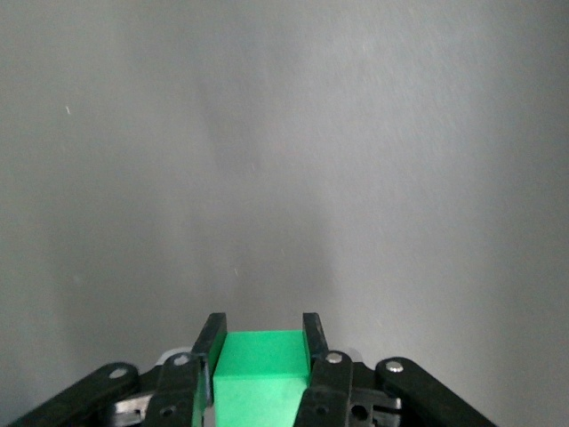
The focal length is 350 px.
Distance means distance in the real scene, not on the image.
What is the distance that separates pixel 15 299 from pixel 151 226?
0.170 meters

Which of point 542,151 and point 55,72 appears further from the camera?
point 55,72

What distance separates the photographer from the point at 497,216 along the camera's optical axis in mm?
280

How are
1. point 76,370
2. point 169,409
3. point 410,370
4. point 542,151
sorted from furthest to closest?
point 76,370
point 542,151
point 410,370
point 169,409

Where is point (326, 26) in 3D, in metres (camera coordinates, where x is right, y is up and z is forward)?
(0.031, 0.152, 0.272)

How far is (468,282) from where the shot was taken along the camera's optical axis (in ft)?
0.956

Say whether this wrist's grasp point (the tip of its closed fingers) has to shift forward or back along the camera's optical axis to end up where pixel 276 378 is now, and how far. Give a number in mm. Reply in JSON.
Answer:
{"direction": "back", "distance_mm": 41}

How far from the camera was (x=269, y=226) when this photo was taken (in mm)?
304

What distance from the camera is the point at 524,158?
10.65 inches

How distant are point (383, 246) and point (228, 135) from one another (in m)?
0.164

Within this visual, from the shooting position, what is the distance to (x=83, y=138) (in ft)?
1.020

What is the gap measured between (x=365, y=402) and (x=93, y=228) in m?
0.304

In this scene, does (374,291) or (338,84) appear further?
(374,291)

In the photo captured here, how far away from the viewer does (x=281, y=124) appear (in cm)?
28.9

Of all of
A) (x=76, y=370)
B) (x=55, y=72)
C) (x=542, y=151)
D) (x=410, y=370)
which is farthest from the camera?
(x=76, y=370)

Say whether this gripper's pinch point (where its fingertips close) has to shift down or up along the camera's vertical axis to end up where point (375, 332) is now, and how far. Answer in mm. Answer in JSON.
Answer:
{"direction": "down", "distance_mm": 41}

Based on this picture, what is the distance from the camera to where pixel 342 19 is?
270 millimetres

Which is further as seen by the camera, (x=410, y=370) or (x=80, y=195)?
(x=80, y=195)

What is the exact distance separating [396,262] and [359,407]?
20.3 centimetres

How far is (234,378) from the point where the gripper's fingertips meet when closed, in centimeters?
4.1

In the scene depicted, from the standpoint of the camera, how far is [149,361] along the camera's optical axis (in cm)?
34.0

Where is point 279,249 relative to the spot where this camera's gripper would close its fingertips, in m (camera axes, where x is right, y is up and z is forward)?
(0.004, 0.034, 0.142)

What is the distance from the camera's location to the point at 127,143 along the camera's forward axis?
1.006ft

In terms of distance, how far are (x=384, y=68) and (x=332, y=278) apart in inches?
7.08

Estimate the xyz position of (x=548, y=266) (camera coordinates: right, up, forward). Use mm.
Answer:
(216, -40, 281)

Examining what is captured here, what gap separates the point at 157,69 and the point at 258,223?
15.8 centimetres

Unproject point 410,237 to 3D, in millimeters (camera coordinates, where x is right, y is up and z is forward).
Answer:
(104, -17, 291)
